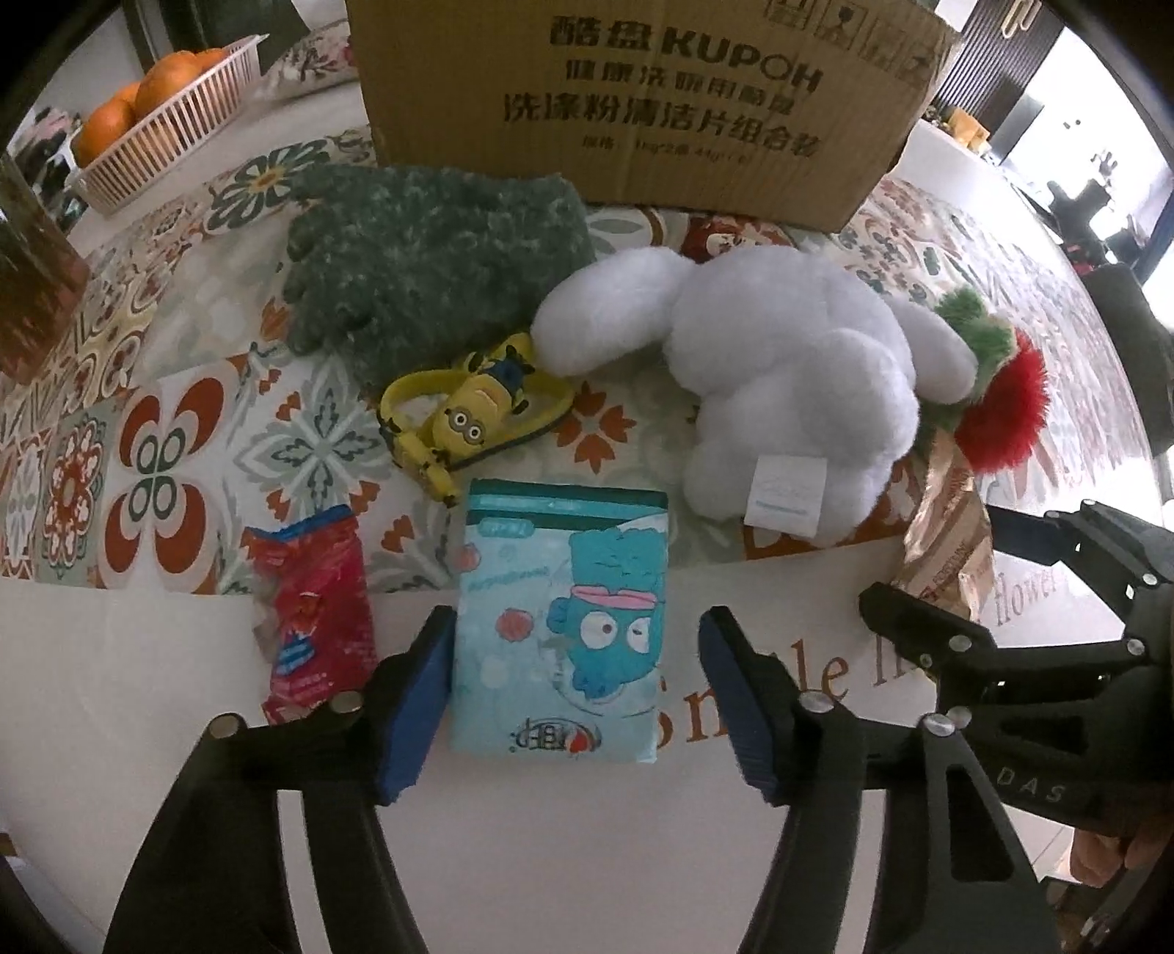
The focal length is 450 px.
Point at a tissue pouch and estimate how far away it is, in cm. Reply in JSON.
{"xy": [560, 614], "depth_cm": 10.2}
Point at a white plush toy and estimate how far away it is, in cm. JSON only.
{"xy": [797, 362], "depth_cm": 9.7}
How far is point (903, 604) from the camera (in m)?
0.11
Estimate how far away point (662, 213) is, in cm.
17.8
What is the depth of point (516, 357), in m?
0.12
